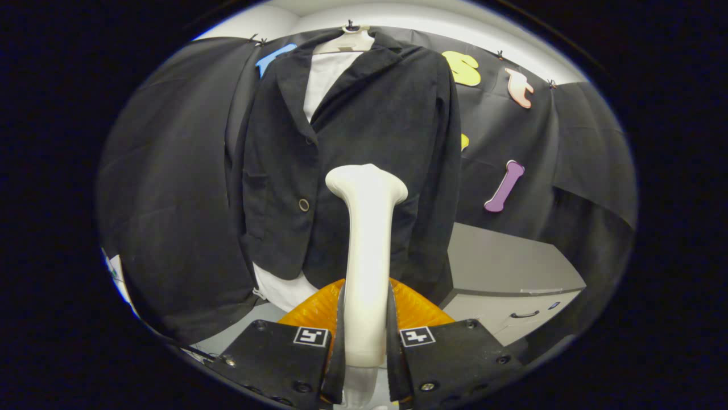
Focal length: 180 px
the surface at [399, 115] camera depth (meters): 0.240
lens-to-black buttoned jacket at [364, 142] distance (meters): 0.255
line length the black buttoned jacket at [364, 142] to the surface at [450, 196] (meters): 0.173
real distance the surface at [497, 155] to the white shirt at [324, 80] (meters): 0.725
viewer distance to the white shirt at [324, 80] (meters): 0.245
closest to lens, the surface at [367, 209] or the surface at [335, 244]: surface at [367, 209]
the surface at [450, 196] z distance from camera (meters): 0.291
